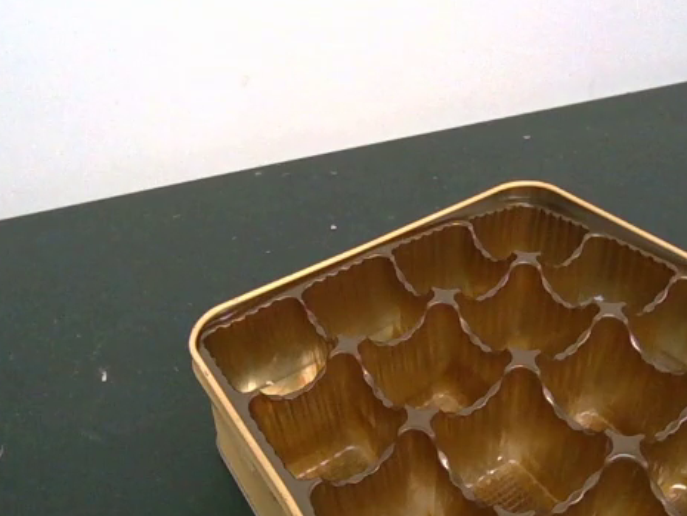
Operator: how far away is the surface at (200,82) from the camera in this shot
Robot: Approximately 0.459 metres.
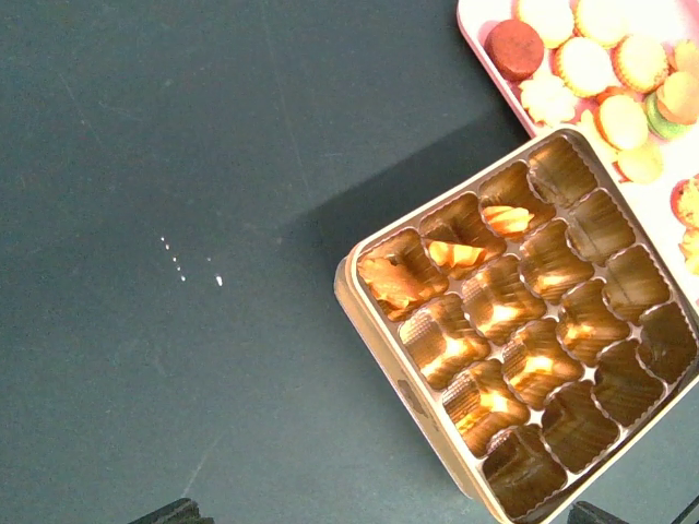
Operator: how far away is the surface at (651,203) from the camera in this shot
Robot: Approximately 0.351 metres.
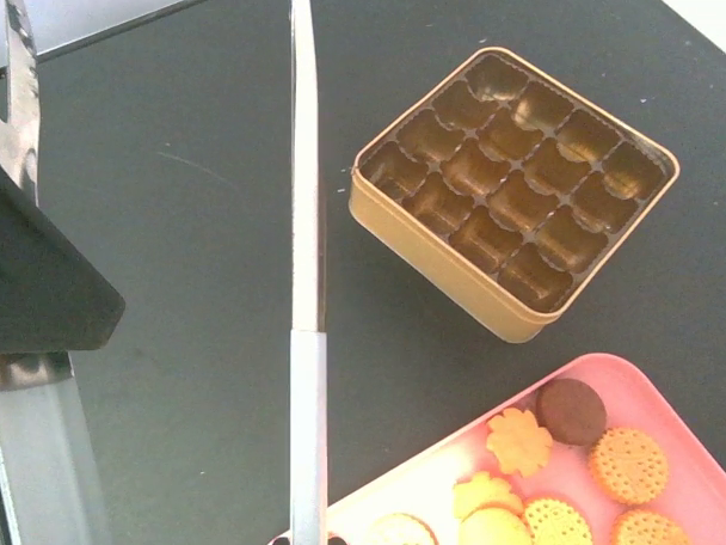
Operator: how far away is the surface at (407,212) from the camera in this shot
Robot: Approximately 0.372 metres.
